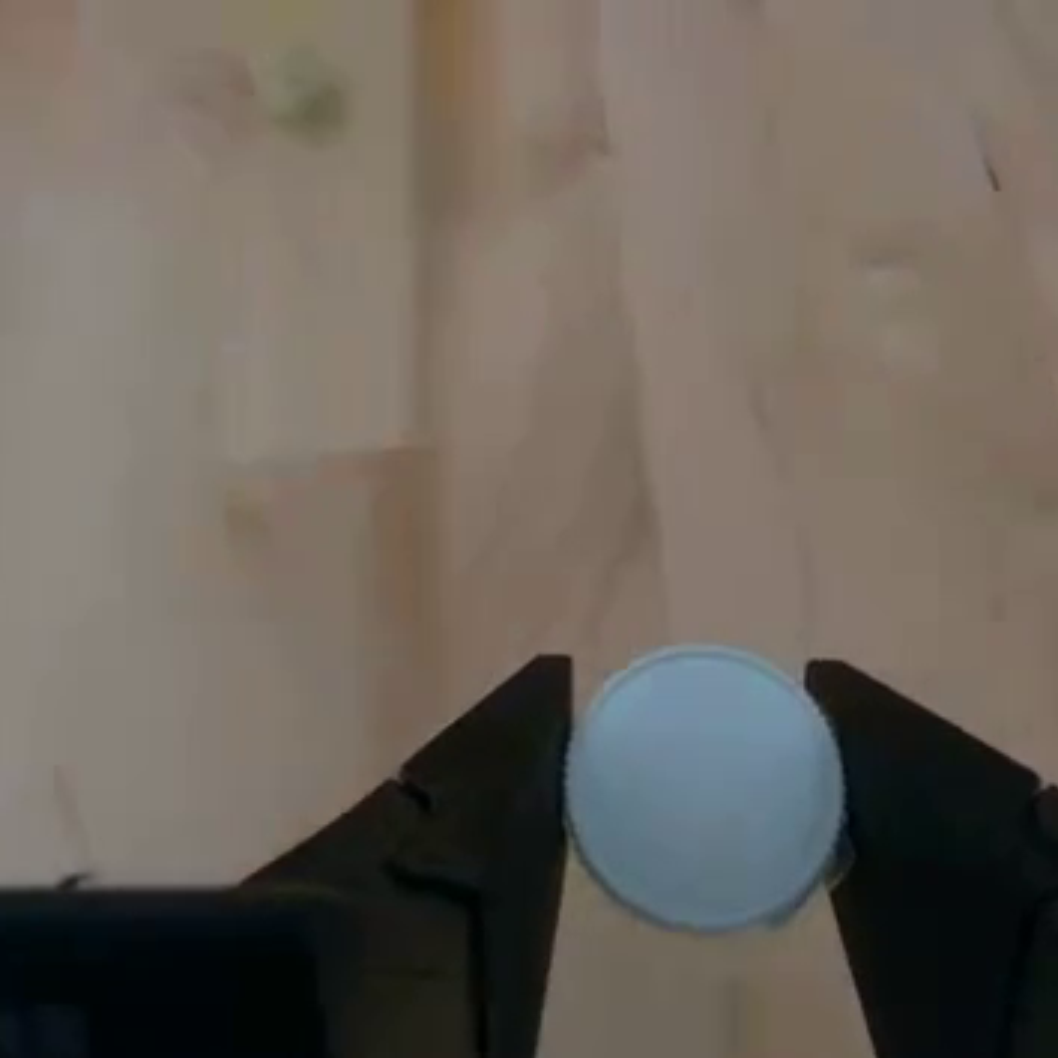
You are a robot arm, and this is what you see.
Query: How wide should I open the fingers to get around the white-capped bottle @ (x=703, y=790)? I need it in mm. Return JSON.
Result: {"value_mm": 26}
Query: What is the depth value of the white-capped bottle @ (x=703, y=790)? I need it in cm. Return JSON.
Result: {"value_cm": 9.0}
